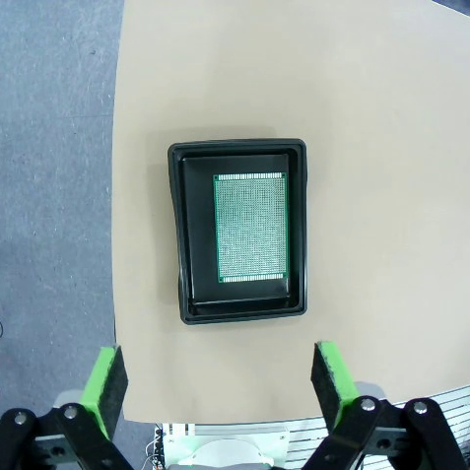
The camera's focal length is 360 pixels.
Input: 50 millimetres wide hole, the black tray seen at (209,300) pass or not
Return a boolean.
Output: False
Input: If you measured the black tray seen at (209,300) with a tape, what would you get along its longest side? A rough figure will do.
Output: About 189 millimetres.
